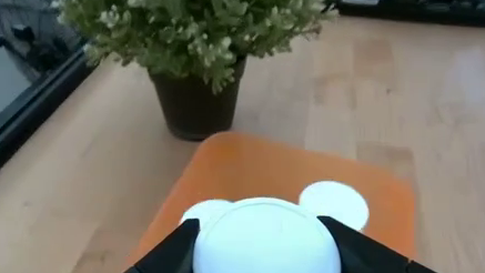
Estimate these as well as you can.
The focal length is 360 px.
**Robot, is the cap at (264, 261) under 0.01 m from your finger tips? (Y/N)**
N

